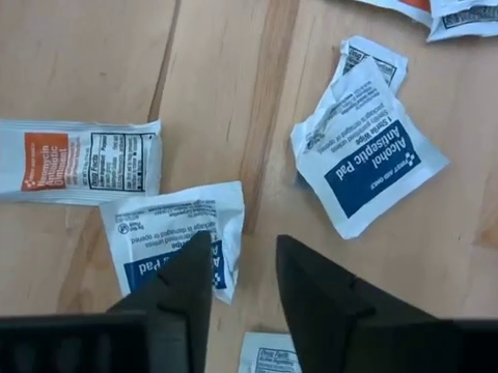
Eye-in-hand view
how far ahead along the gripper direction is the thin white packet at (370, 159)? about 2.7 cm
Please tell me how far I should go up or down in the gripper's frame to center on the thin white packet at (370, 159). up: 2.3 cm
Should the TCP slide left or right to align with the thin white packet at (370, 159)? right
